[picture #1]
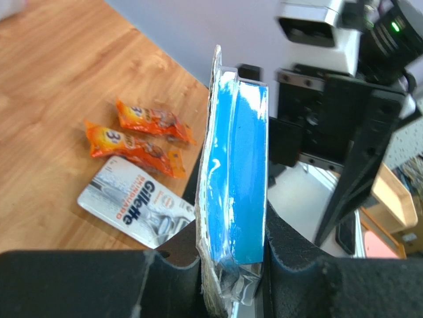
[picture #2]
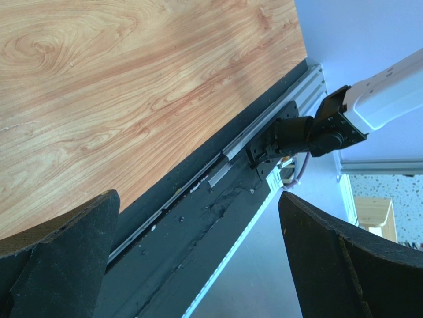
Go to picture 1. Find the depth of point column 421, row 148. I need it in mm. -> 2212
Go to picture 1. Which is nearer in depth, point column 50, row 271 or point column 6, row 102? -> point column 50, row 271
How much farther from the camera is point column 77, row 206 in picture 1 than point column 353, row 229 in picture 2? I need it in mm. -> 315
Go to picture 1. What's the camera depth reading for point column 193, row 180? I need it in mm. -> 567
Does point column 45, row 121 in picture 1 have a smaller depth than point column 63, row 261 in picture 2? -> no
